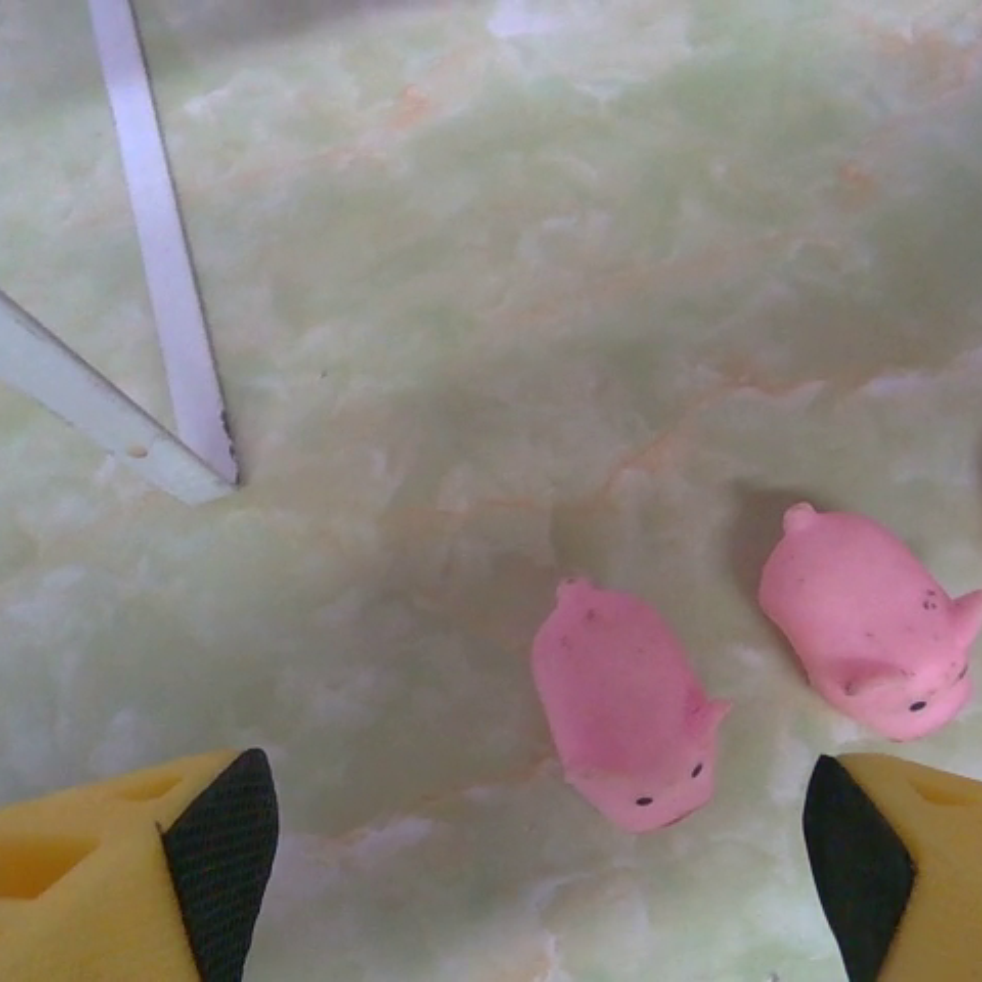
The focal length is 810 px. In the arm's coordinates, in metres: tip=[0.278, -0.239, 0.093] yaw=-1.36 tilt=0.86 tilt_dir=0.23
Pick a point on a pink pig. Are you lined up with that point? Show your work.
Pink pig: pixel (631, 715)
Spot straight below the gripper: (553, 758)
Error right in the image ≈ 0.014 m
Error up in the image ≈ 0.008 m
Image right, in the arm's axes = (cos(yaw), sin(yaw)) = (cos(-1.36), sin(-1.36)) = (0.209, -0.978)
Image up, in the arm's axes = (-sin(yaw), cos(yaw)) = (0.978, 0.209)
Move = error right * image right + error up * image up = 0.014 * (0.209, -0.978) + 0.008 * (0.978, 0.209) = (0.011, -0.012) m
New position = tip + move = (0.278, -0.239) + (0.011, -0.012) = (0.289, -0.251) m
Distance to move = sqrt(0.011^2 + (-0.012)^2) = 0.016 m
Lined up (within 0.02 m)? 0.016 < 0.02, so yes
